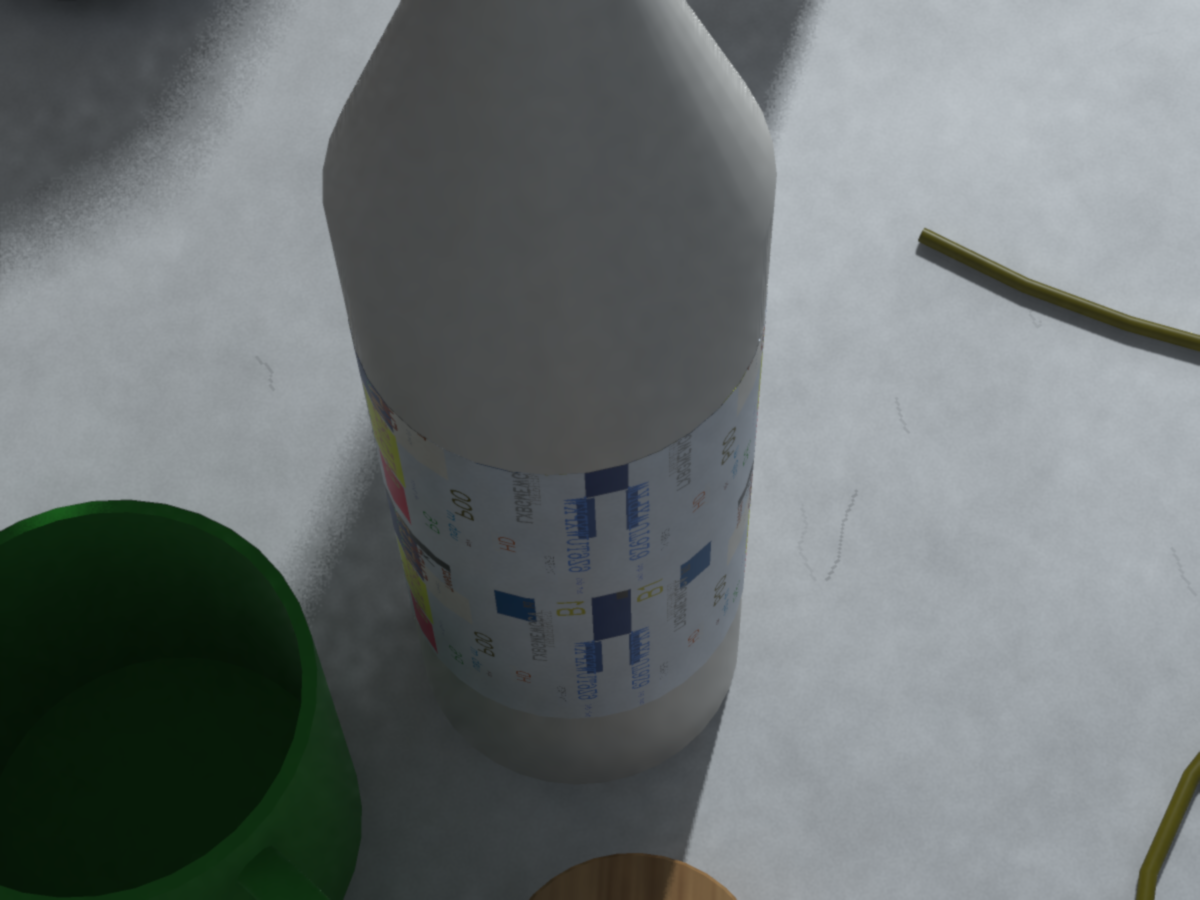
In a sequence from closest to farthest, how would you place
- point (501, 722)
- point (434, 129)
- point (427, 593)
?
point (434, 129)
point (427, 593)
point (501, 722)

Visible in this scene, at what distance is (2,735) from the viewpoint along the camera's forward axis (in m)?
0.510

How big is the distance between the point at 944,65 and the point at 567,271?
0.302 metres

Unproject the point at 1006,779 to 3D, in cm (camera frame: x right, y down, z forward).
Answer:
(9.4, 7.6, 51.5)

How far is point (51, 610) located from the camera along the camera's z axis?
493 millimetres

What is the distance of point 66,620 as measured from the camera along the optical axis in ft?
1.638

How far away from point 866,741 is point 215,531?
0.530 ft

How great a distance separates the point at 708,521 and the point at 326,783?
0.334ft

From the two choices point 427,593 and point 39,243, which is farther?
point 39,243

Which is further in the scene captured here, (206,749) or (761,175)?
(206,749)

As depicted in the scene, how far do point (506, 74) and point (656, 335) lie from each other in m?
0.053

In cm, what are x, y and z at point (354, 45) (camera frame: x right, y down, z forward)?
(-6.9, -11.3, 62.4)

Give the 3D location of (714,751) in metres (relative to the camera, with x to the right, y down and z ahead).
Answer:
(0.027, 0.070, 0.520)

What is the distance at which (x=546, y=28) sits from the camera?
0.316m

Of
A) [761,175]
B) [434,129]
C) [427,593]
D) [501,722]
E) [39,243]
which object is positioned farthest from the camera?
[39,243]

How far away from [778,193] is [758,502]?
3.69 inches

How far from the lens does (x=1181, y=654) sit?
0.529 m

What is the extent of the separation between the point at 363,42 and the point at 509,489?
26.7 cm

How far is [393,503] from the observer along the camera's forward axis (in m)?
0.439

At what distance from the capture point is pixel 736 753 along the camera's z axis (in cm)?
51.9

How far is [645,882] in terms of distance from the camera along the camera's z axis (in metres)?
0.479

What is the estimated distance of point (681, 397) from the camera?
376 mm

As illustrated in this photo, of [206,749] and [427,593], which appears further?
[206,749]
